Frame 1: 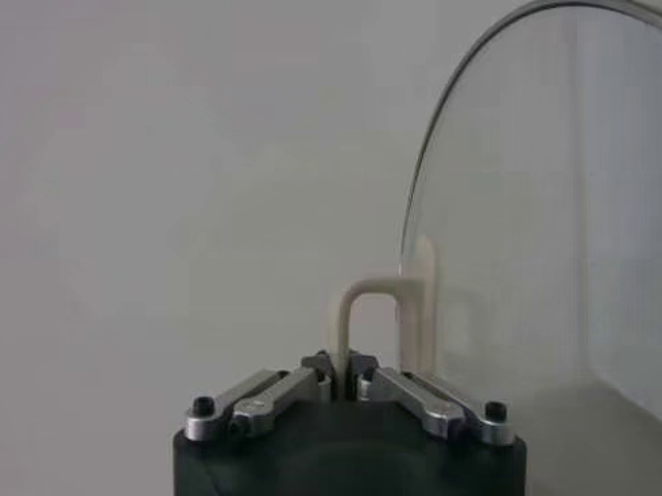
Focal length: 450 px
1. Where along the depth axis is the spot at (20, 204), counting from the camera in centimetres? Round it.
about 57 cm
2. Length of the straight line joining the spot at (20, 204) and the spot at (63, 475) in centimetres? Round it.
about 38 cm
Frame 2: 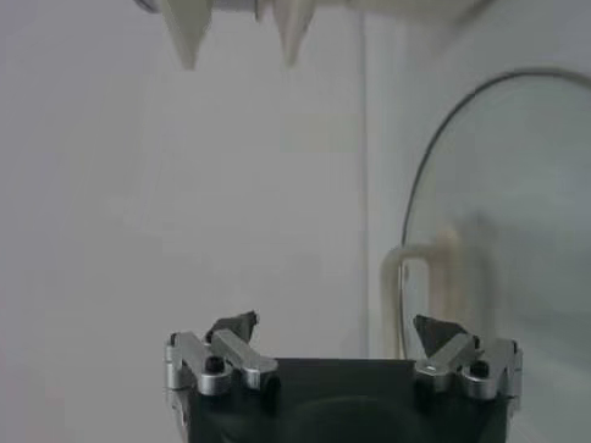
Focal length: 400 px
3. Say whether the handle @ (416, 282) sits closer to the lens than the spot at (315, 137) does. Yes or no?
yes
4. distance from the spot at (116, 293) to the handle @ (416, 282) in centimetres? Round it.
about 36 cm
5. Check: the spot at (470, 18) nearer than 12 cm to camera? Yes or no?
no
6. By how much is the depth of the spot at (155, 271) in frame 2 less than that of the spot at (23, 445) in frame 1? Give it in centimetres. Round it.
11 cm
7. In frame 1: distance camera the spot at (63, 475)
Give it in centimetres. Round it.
about 61 cm
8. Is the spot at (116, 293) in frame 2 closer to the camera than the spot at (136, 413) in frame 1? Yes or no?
yes
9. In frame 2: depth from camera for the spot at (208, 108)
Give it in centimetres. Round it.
about 52 cm
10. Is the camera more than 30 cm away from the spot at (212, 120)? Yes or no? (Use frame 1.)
yes
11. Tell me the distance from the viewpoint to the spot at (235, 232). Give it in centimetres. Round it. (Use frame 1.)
about 55 cm
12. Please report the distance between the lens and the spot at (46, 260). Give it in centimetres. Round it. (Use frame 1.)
about 58 cm
